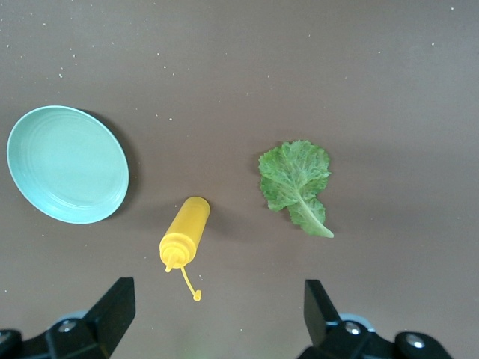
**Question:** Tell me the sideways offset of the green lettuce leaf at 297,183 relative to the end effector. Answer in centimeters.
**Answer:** 10.2 centimeters right.

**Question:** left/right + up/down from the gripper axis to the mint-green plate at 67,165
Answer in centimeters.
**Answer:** 27.9 centimeters left and 4.8 centimeters up.

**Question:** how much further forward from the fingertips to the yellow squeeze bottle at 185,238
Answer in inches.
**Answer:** ~8.0 inches.

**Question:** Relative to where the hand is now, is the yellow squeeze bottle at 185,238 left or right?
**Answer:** Left.

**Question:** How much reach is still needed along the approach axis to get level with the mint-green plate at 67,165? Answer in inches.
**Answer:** ~13.1 inches.

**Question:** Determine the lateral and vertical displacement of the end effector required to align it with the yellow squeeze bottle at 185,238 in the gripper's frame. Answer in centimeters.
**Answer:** 5.8 centimeters left and 3.7 centimeters down.

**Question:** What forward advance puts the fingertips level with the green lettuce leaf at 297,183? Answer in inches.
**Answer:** ~11.6 inches.

